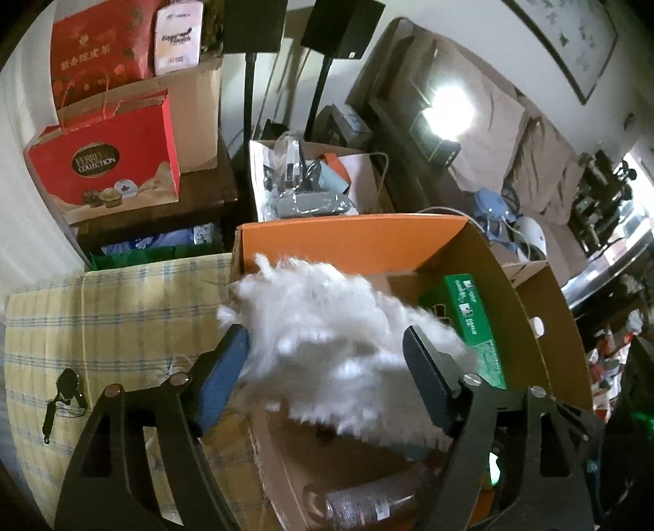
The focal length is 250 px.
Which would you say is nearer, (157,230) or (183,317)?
(183,317)

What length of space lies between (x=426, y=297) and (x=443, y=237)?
0.067m

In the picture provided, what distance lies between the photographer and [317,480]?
15.5 cm

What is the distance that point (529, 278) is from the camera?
0.377 metres

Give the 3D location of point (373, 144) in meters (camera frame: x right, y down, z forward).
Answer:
(0.153, -0.368, 0.712)

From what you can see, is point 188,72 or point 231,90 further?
point 231,90

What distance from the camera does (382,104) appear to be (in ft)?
2.326

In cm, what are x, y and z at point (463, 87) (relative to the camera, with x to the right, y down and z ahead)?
(44.1, -55.8, 56.3)

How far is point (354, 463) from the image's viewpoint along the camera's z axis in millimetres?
170

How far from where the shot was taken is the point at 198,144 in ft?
1.546

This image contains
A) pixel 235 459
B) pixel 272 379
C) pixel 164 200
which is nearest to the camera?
pixel 272 379

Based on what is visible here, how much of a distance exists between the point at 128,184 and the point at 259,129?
586 millimetres

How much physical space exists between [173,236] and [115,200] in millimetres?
193

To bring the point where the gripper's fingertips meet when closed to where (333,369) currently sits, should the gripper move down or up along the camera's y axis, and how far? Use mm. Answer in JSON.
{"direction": "down", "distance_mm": 19}

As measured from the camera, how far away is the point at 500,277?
21.9cm

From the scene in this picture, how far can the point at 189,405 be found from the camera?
6.1 cm

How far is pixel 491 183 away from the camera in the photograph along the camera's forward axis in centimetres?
80.1

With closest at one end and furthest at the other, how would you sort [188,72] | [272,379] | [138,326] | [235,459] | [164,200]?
[272,379]
[235,459]
[138,326]
[188,72]
[164,200]

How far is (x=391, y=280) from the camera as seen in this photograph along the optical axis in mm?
283

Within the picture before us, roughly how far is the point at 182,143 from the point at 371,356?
1.839 ft

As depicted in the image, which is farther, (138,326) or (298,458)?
(138,326)

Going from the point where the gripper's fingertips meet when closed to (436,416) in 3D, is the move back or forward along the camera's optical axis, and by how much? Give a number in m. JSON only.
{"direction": "back", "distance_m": 0.060}

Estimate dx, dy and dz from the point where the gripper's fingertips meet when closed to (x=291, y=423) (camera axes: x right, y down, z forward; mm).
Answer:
(-27, 99, 49)

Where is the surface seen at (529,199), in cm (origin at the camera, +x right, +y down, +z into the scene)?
(105.5, -32.9, 95.5)

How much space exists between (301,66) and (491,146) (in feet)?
2.438

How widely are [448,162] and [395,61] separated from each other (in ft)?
1.637

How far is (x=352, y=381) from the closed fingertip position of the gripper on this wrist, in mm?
32
